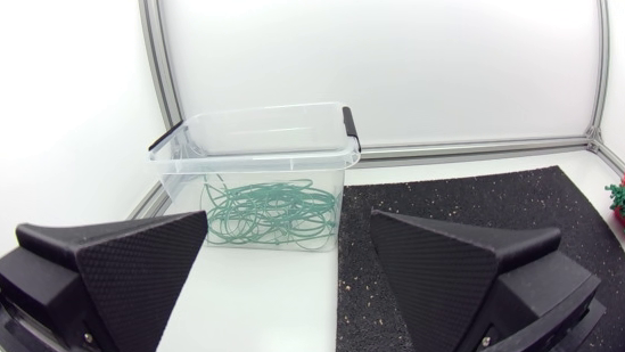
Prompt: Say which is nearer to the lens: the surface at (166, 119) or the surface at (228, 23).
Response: The surface at (228, 23) is in front.

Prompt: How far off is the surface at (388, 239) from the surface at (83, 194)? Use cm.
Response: approx 43.7 cm

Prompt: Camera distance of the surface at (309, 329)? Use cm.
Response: Looks like 27.2 cm.

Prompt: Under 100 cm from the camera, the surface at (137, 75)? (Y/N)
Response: Y

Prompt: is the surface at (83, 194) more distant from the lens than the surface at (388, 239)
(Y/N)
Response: Y

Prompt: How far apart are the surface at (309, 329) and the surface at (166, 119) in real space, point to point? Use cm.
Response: My estimate is 52.7 cm.

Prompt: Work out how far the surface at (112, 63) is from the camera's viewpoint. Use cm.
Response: 33.6 cm from the camera.

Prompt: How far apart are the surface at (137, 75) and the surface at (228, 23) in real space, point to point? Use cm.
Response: approx 22.5 cm

